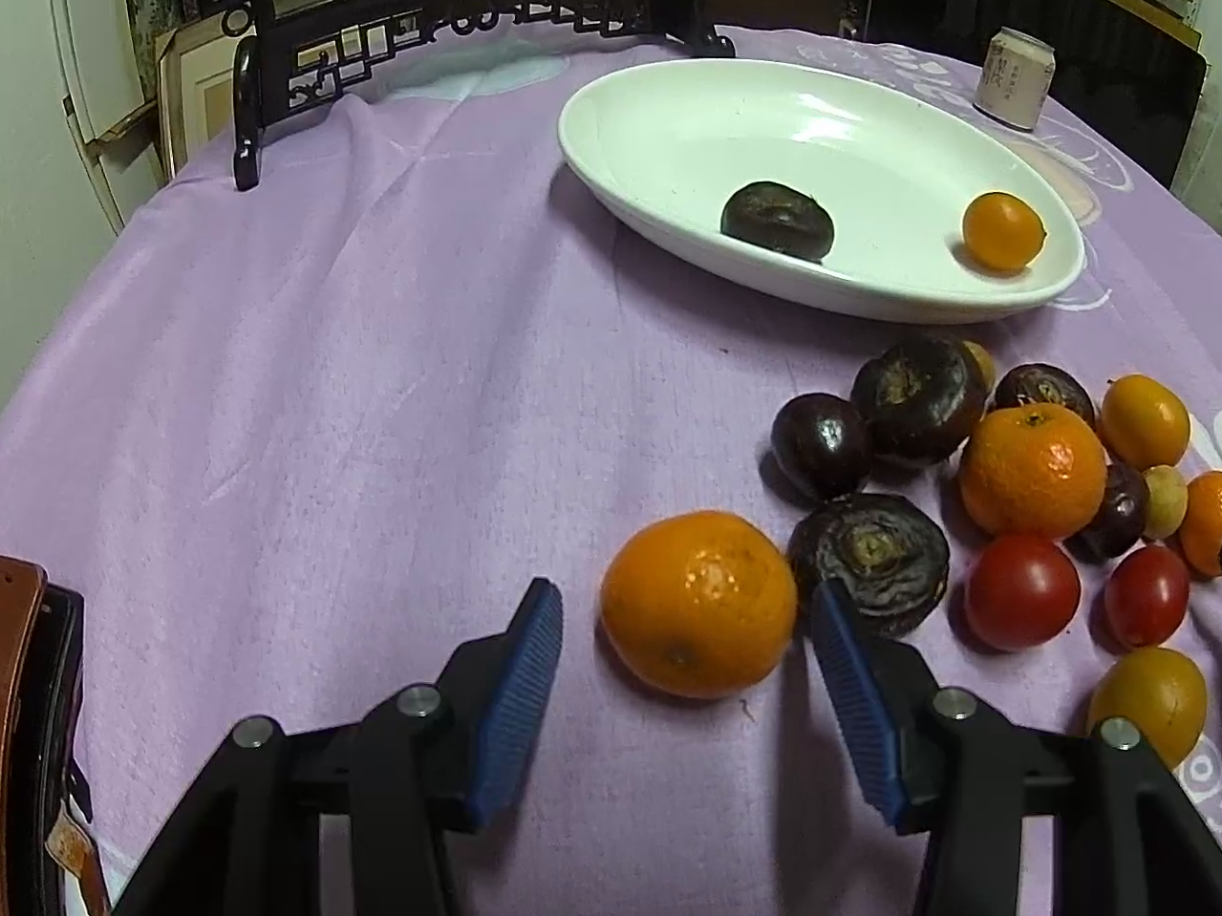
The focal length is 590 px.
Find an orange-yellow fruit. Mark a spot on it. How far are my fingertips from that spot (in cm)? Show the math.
Where the fingertips would meet: pixel (683, 591), depth ≈ 13.1 cm
Orange-yellow fruit: pixel (696, 598), depth ≈ 10.5 cm
Ahead = object depth - fingertip depth = 10.5 - 13.1 = -2.6 cm
Right of the fingertips ≈ 0.3 cm
Down from the fingertips ≈ -0.6 cm
Straight-line distance = √(ahead² + right² + down²) = √((-2.6)² + 0.3² + (-0.6)²) = 2.7 cm
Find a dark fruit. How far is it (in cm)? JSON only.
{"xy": [872, 542], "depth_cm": 13.2}
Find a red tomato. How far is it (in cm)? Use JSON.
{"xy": [1020, 589], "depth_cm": 12.0}
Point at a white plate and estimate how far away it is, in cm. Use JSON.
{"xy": [660, 140], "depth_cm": 27.9}
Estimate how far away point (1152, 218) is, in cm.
33.3
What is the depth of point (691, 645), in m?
0.104
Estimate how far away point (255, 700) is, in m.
0.107
